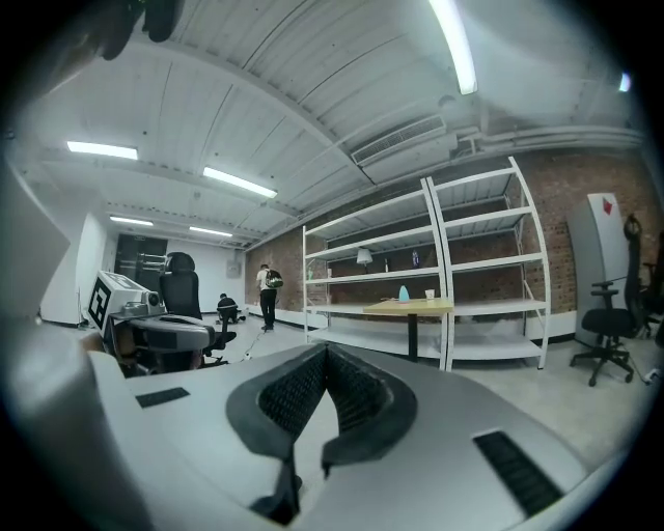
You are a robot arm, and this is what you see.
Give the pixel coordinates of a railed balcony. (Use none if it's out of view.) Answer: none
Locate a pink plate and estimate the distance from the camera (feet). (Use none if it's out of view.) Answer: none
Report the depth value at the container at column 404, row 294. (in feet) Reply in plain English. (Use none if it's out of view.) Answer: About 3.8 ft.
